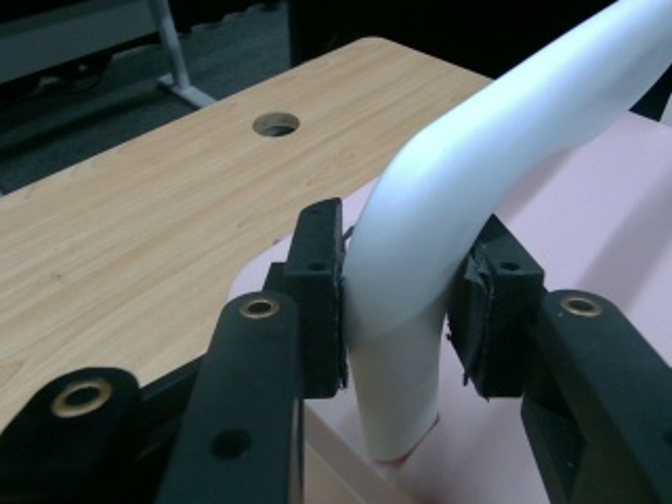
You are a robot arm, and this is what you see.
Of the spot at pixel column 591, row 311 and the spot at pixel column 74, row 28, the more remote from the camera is the spot at pixel column 74, row 28.
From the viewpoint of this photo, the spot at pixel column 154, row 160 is 45 centimeters away.
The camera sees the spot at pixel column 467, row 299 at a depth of 9 centimeters.
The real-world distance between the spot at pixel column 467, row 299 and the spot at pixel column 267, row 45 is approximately 230 centimeters.
